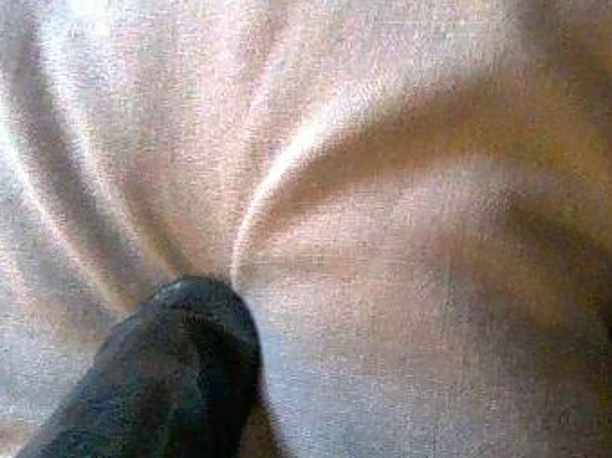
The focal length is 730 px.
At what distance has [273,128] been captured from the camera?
83 mm

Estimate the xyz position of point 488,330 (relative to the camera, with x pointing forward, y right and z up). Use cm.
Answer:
(7.2, 1.9, -1.0)

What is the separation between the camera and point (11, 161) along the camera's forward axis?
10.1 centimetres

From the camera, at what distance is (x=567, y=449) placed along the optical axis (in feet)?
0.230

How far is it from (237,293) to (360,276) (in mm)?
19

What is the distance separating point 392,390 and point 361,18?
39mm

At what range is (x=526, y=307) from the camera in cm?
7.3

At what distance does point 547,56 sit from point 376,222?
0.080 feet

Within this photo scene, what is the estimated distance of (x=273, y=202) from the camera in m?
0.083

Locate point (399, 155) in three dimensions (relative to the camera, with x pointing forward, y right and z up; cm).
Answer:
(7.5, 1.0, 0.8)

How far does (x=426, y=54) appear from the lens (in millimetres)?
73

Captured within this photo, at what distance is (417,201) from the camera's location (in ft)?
0.246

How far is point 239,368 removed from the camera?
0.085 meters

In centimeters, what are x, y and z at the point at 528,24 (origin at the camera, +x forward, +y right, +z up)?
(7.2, 2.2, 2.1)

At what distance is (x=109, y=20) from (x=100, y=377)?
0.143 ft

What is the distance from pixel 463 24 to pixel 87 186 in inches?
2.06

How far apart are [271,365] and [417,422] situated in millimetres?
19

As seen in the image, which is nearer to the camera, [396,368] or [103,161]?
[396,368]

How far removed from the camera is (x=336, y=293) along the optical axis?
80 mm

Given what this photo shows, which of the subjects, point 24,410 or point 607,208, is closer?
point 607,208
